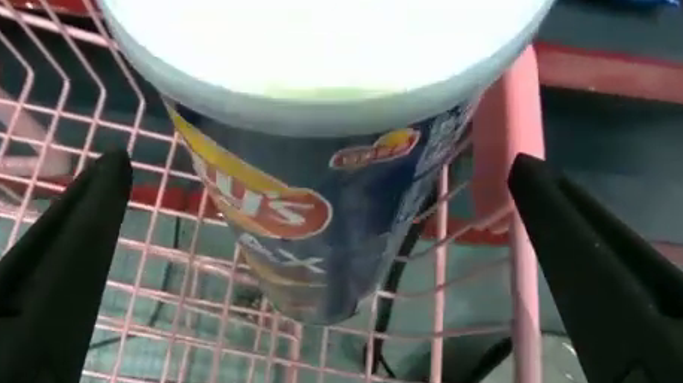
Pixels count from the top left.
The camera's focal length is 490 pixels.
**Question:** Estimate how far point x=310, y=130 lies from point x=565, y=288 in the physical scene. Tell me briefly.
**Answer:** 2.8 inches or so.

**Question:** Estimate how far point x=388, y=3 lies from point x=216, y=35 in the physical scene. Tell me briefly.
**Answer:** 1.0 inches or so.

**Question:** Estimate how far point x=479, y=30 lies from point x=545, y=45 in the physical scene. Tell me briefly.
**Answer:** 18.2 inches or so.

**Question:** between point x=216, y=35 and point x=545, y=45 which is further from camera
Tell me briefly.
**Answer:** Point x=545, y=45 is more distant.

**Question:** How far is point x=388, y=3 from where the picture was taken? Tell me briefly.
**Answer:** Looks like 2.7 inches.

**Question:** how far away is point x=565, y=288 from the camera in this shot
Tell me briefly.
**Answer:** About 4.2 inches.

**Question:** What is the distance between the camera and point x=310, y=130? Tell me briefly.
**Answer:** The camera is 2.7 inches from point x=310, y=130.

